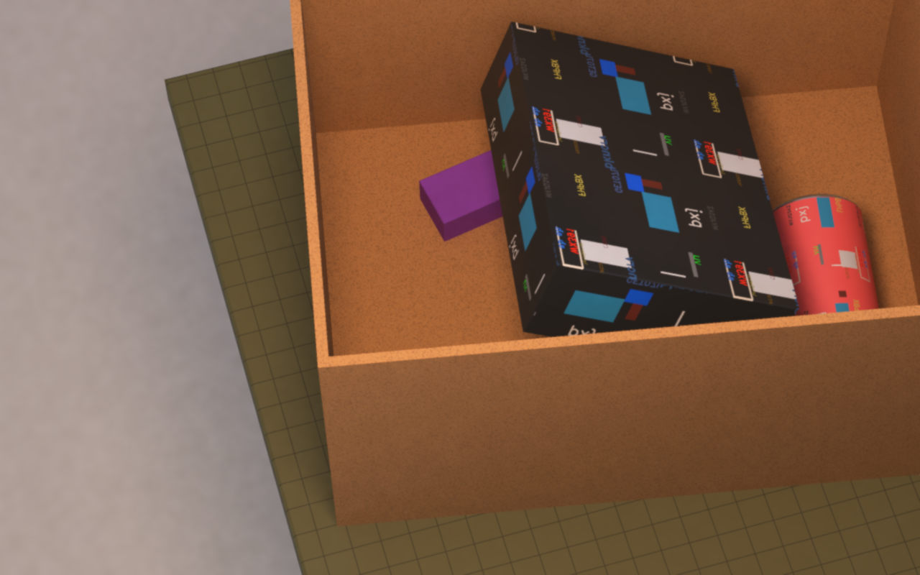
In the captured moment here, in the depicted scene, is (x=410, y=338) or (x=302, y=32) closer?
(x=302, y=32)

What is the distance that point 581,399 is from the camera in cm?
174.6

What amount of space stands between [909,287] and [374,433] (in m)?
0.405

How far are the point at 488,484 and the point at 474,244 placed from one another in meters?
0.200

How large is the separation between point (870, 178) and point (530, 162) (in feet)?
0.978

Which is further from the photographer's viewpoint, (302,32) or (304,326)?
(304,326)

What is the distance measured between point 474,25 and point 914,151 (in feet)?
0.976

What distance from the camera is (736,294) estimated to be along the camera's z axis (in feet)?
5.789

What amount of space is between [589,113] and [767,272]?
15.5cm

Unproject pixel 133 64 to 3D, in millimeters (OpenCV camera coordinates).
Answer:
(-332, -227, 2992)

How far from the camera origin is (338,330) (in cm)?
193.8

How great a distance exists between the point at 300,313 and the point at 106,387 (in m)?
0.900

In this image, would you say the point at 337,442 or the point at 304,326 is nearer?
the point at 337,442

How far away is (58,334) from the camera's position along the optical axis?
2.843m

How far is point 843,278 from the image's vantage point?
1.878m

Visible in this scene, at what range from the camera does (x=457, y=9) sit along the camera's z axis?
1897 millimetres

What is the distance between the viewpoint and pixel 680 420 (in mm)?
1783

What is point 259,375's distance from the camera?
192.6 cm

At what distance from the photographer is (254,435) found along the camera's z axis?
278.7cm

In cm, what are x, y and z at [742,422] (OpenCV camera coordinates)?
(17.3, 8.3, 179.5)

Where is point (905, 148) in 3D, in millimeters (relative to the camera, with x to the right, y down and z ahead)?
(294, -92, 1939)
